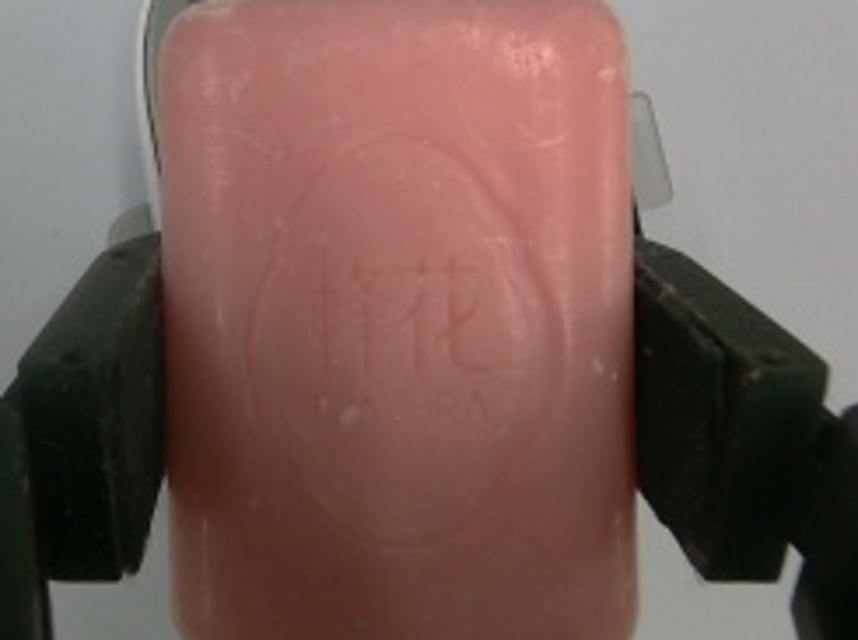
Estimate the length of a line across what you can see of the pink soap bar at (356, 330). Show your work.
Physical size: about 5.1 cm
Opposite edges: (167, 333), (633, 327)
Apparent size = sqrt((633 - 167)^2 + (333 - 327)^2) = 466 px
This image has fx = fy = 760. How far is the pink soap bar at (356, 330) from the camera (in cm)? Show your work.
Distance = focal length * physical size / apparent size = 760 * 5.1 / 466 = 8.3 cm
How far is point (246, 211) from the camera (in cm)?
8.0
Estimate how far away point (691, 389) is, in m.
0.075
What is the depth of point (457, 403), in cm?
7.9
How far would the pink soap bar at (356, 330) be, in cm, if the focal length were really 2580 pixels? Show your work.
Distance = focal length * physical size / apparent size = 2580 * 5.1 / 466 = 28.2 cm
